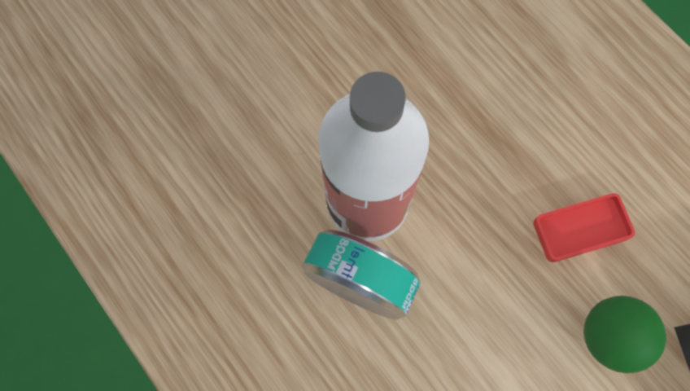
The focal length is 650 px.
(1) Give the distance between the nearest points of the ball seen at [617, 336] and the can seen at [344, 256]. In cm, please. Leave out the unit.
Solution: 13
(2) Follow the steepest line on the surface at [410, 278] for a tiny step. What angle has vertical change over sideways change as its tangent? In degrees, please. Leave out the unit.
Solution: 54
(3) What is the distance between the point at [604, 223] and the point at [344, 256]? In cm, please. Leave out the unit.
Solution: 23
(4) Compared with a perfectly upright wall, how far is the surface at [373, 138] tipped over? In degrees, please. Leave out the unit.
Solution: 27
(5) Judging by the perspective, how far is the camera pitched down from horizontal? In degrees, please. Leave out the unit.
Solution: 74
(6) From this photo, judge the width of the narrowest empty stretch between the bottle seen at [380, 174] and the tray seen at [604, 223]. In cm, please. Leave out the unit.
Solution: 10
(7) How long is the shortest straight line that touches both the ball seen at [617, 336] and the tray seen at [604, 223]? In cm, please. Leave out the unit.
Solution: 4
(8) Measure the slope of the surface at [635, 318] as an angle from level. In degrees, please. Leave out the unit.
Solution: 20
